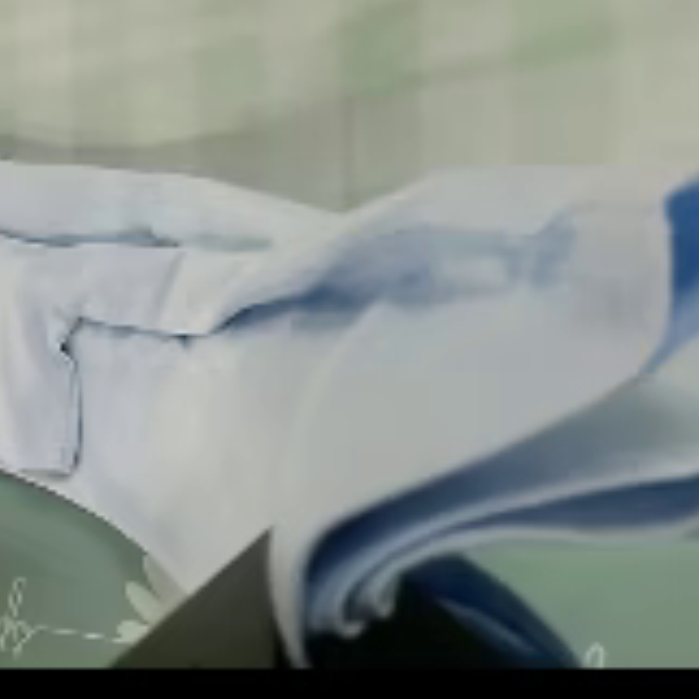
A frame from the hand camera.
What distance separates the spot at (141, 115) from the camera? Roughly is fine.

491 mm

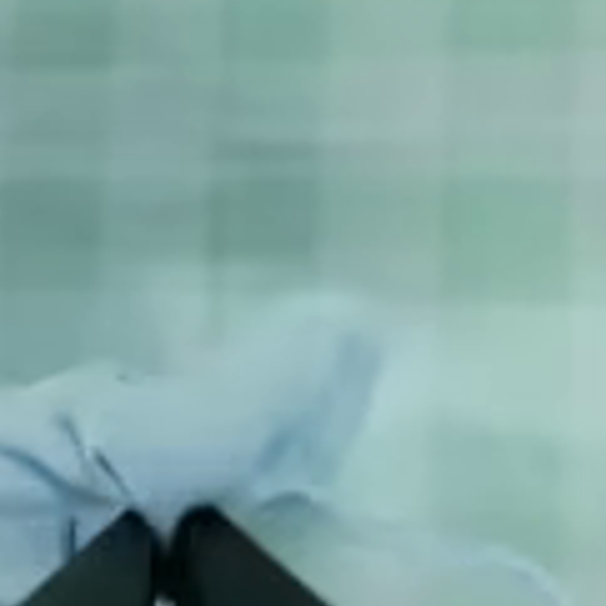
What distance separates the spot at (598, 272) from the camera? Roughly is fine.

377 mm

